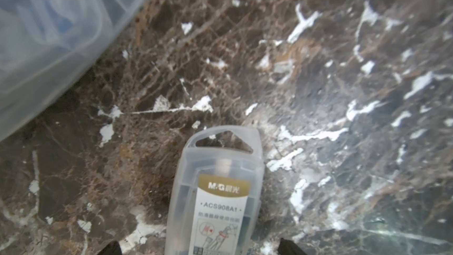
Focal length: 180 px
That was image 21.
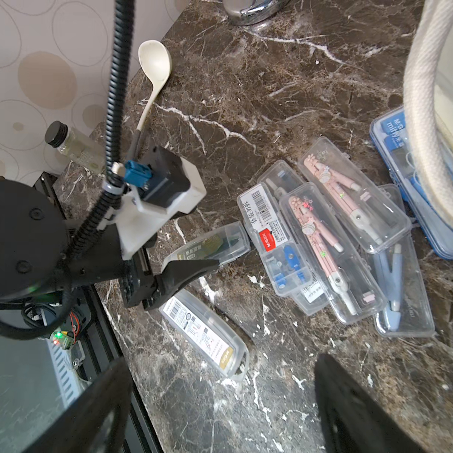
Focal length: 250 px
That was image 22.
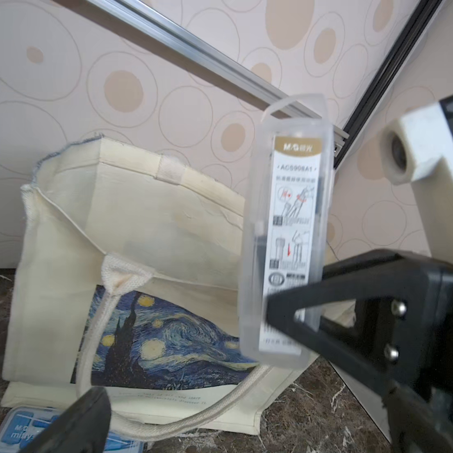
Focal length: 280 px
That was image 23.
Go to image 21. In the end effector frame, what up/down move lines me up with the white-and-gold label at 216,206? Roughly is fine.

1 inch up

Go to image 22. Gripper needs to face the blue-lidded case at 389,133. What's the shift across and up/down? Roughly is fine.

7 inches to the right / 2 inches up

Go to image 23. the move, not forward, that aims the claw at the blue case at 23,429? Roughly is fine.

10 inches to the left / 9 inches down

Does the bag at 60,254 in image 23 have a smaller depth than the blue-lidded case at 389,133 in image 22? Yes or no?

yes

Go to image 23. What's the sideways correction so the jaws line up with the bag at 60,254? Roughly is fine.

6 inches to the left

